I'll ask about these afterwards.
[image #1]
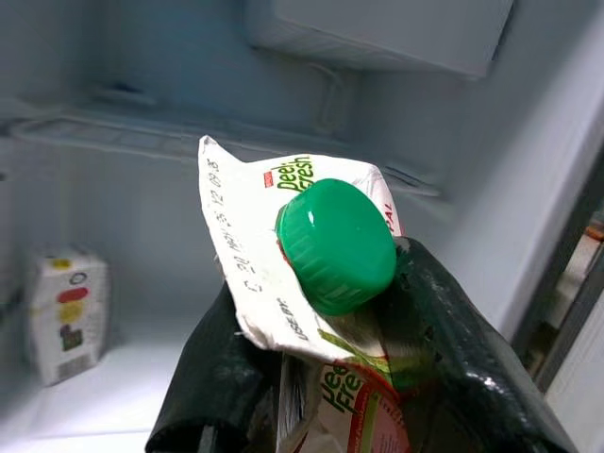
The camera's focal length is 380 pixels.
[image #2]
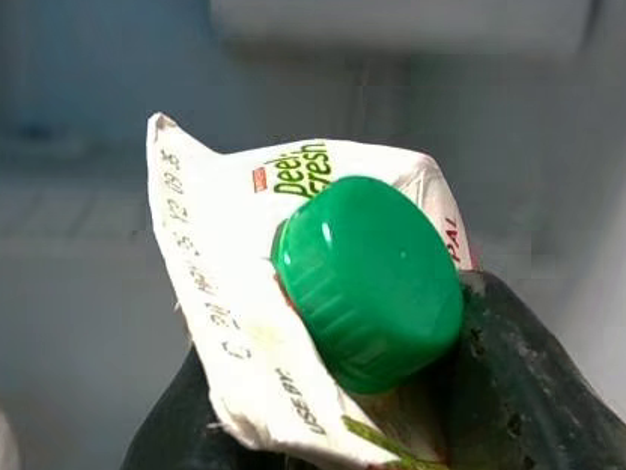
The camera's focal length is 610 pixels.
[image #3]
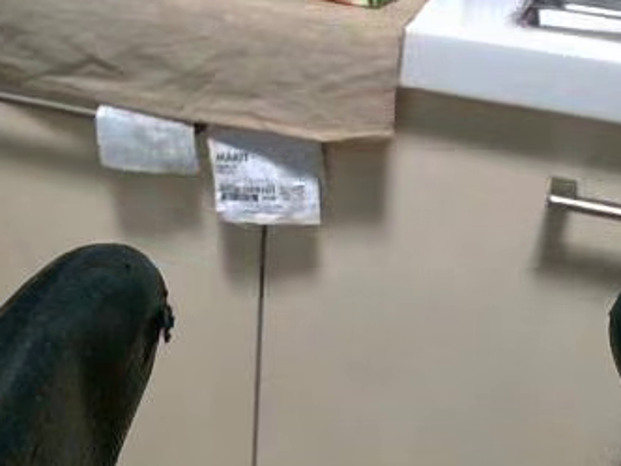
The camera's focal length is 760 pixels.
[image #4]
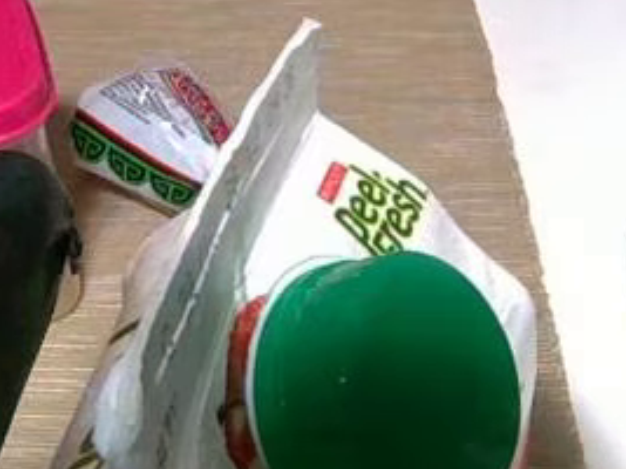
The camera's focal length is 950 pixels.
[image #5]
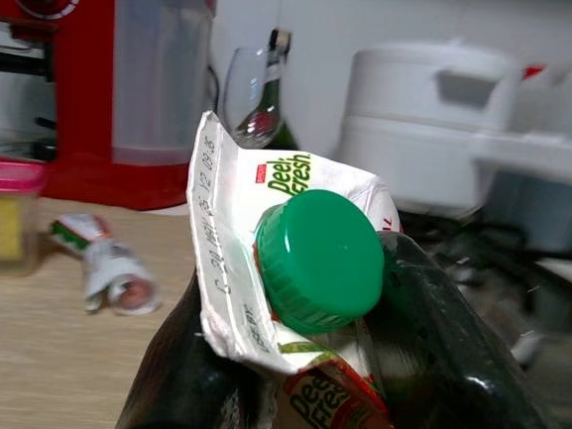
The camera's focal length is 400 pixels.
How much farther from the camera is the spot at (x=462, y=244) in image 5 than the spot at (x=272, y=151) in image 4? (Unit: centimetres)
25.7 centimetres
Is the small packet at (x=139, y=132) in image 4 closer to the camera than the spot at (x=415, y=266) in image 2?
no
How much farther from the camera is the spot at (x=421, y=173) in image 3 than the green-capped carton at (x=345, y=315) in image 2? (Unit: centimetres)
40.0 centimetres
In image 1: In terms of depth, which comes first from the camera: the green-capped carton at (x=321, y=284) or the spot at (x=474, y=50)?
the green-capped carton at (x=321, y=284)
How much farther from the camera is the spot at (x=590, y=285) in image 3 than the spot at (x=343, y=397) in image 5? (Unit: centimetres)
38.4 centimetres
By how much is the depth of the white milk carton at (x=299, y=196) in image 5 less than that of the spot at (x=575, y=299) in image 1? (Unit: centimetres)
16.3 centimetres
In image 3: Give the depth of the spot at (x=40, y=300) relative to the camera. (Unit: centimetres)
about 7.9 centimetres
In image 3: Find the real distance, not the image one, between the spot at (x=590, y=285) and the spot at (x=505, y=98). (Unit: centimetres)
about 13.2 centimetres
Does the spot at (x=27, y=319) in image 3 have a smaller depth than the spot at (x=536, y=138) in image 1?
yes
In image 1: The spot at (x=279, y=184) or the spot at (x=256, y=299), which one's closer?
the spot at (x=256, y=299)
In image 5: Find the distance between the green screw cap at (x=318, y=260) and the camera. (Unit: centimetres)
about 7.3 centimetres
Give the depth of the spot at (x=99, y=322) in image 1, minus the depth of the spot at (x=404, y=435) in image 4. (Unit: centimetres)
21.2 centimetres
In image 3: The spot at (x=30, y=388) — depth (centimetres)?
about 6.7 centimetres
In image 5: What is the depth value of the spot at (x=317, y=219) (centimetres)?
about 7.7 centimetres
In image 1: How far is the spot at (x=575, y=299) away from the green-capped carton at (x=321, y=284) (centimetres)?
about 24.4 centimetres
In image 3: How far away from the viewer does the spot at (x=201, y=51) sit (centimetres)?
about 46.0 centimetres
